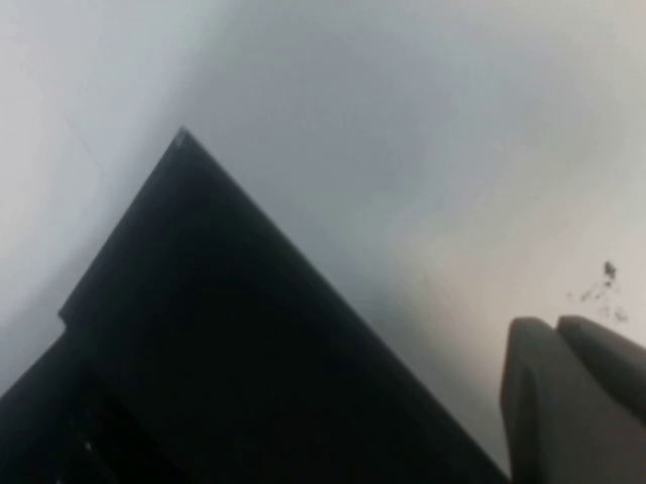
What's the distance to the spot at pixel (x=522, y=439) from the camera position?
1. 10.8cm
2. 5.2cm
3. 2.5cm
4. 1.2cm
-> 1.
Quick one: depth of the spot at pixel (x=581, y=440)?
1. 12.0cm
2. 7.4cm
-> 2.
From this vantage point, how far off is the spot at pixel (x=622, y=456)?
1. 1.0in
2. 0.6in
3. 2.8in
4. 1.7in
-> 3.
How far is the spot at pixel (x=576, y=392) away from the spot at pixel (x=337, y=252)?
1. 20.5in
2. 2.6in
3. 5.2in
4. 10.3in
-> 3.
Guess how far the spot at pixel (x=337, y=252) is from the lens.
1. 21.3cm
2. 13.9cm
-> 1.
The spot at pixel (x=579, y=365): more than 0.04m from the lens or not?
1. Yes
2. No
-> 1.
